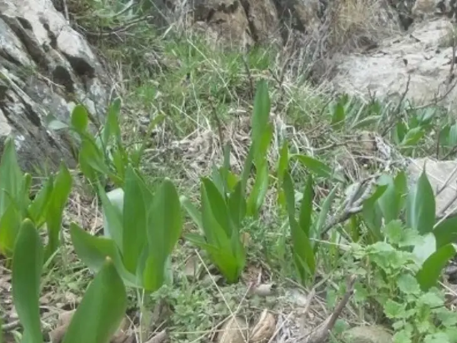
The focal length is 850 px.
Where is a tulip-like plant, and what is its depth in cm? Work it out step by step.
Position in the image: (234, 196)
Edges: (215, 265), (266, 82)
Apparent size = √((266 − 215)² + (265 − 82)²) = 190 px
Real size ≈ 24.3 cm
Depth = focal length × real size ÷ apparent size = 850 × 24.3 ÷ 190 = 108.7 cm
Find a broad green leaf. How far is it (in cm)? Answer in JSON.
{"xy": [29, 303], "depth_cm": 81.2}
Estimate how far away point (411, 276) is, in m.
1.01
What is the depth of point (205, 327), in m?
1.02
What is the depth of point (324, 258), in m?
1.15
